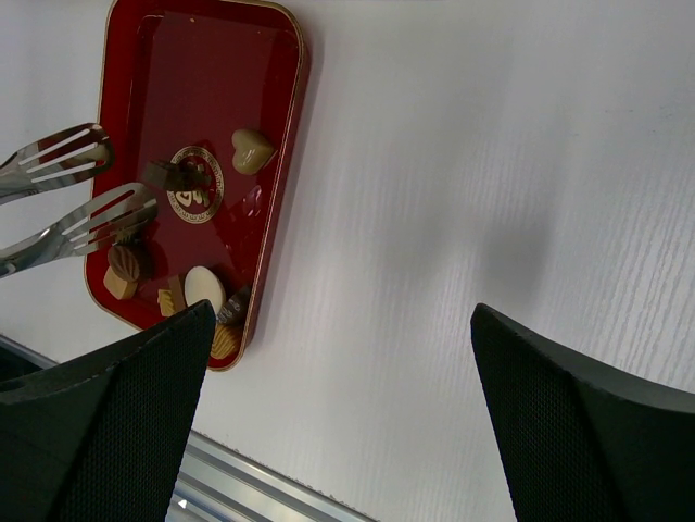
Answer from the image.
**Would packing the chocolate at (232, 314) away shrink the tally of items left of the gripper in the camera's view?**
yes

**If the tan heart at (254, 149) were moved to the opposite side of the gripper, would it then be to the right of the gripper from the camera's view?**
yes

